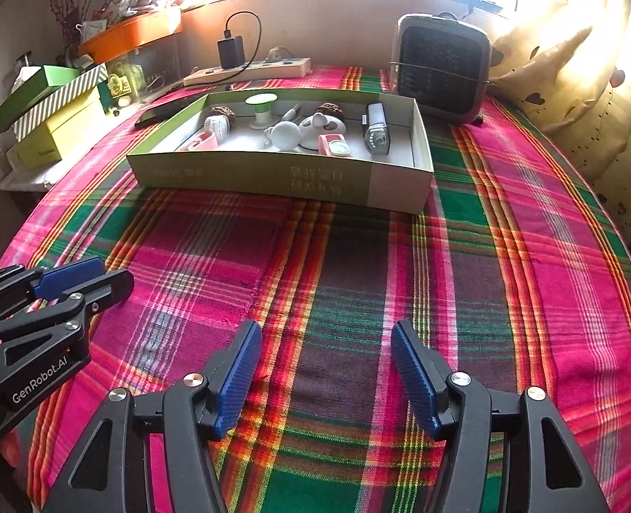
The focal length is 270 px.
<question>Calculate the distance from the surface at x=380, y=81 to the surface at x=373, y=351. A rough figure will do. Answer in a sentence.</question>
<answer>My estimate is 45 centimeters.</answer>
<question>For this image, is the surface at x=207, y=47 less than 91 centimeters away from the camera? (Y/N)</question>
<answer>Y</answer>
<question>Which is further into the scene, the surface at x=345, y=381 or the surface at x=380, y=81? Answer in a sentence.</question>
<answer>The surface at x=380, y=81, it's more distant.</answer>
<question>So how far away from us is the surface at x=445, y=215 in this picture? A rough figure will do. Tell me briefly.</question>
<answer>Maybe 17 centimeters.</answer>
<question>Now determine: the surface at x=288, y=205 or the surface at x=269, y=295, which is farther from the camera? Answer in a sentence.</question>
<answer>The surface at x=288, y=205 is more distant.</answer>
